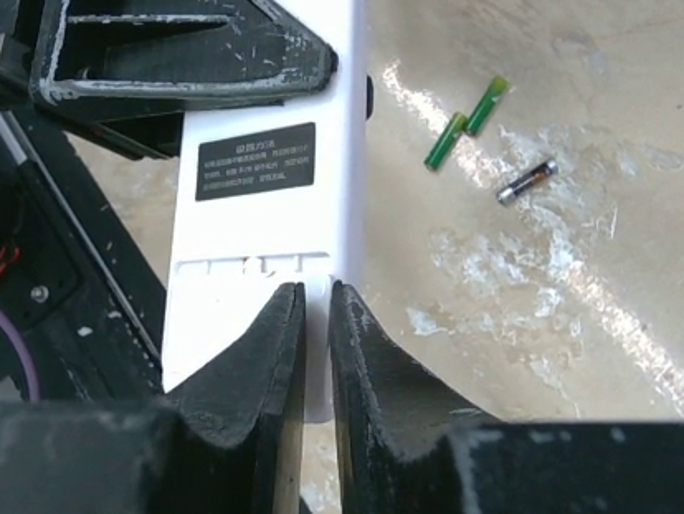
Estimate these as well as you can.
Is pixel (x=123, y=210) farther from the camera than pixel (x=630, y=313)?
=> yes
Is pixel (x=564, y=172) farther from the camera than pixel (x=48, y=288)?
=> no
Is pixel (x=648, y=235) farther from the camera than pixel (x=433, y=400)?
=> yes
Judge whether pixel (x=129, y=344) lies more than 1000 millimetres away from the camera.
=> no
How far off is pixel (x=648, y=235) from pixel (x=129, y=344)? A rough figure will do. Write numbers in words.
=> three hundred seventy-eight millimetres
